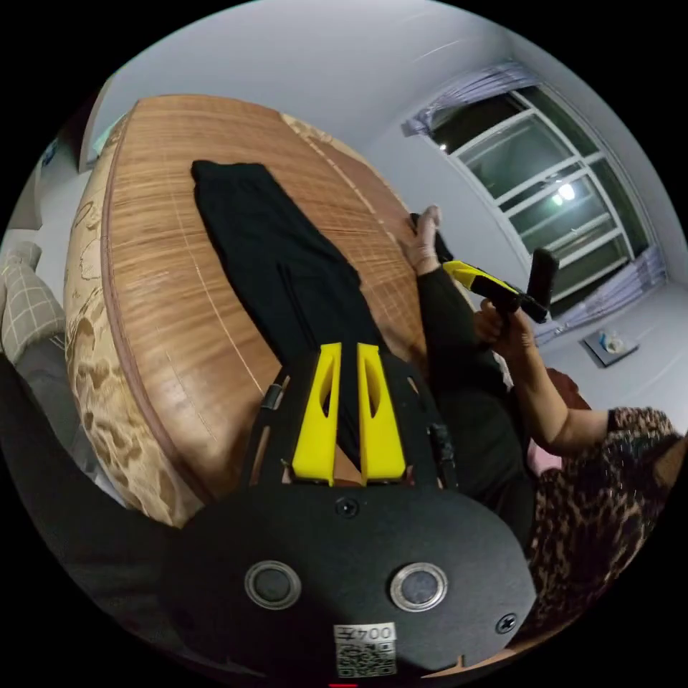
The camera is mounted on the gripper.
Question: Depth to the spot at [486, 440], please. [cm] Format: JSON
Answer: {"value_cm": 37}

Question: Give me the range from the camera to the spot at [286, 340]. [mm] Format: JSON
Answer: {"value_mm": 260}

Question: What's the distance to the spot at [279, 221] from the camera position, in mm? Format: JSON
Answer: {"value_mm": 332}

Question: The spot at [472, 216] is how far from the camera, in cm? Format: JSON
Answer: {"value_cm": 168}

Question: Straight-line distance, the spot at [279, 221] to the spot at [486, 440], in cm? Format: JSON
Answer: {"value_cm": 64}

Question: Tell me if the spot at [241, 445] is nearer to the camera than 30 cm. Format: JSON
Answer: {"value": true}

